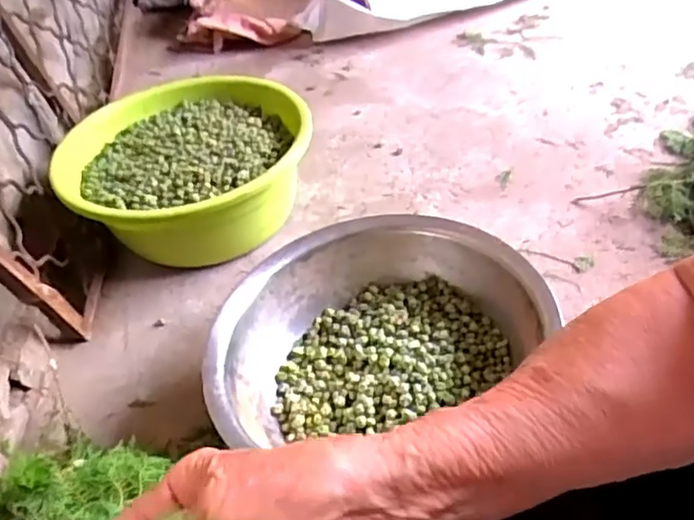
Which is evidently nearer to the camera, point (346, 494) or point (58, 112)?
point (346, 494)

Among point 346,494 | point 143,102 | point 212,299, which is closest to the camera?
point 346,494

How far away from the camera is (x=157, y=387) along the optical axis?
92.7 cm

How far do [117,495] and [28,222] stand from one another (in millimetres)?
639

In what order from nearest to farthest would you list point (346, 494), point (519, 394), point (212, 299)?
point (346, 494), point (519, 394), point (212, 299)

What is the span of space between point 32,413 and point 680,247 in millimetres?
1049

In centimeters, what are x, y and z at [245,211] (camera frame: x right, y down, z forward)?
(-16.5, -7.9, 99.2)

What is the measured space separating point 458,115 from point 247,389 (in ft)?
2.72

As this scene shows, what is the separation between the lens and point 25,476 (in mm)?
736

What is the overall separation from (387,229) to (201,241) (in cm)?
33.2

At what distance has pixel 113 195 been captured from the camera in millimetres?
1026

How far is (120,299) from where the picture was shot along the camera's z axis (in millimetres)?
1075

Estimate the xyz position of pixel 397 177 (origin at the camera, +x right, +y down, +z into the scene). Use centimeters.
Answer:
(10.5, -17.0, 122.0)

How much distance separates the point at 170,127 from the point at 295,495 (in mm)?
1033

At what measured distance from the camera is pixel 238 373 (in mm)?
811

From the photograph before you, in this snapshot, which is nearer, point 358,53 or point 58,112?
point 58,112

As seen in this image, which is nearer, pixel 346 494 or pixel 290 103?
pixel 346 494

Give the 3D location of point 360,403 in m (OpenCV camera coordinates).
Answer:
(0.019, 0.192, 0.803)

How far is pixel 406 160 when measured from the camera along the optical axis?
1238 mm

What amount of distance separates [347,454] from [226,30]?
1581 millimetres

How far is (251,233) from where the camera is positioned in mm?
1058

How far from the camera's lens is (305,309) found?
3.055 ft

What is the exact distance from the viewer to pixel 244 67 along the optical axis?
1.73m
